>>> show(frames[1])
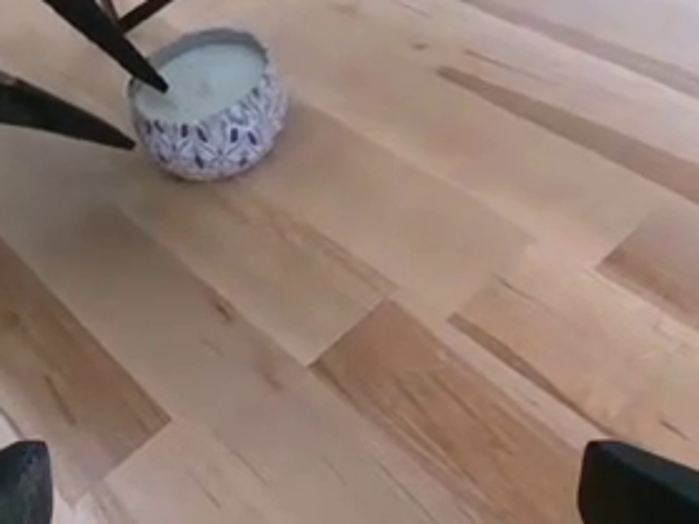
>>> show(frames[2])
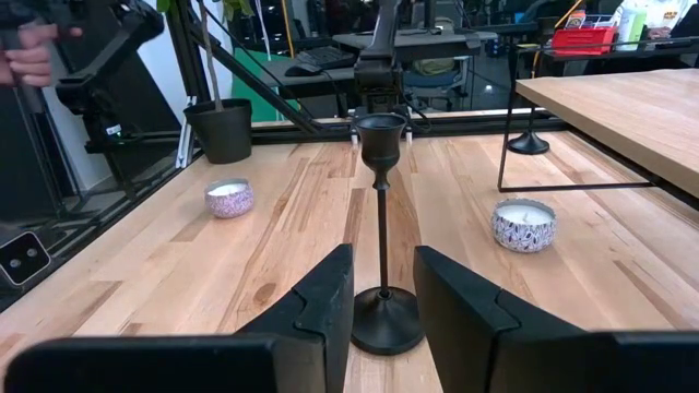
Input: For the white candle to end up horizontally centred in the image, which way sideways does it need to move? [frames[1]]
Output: right
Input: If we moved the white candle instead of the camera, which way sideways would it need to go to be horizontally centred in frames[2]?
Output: left
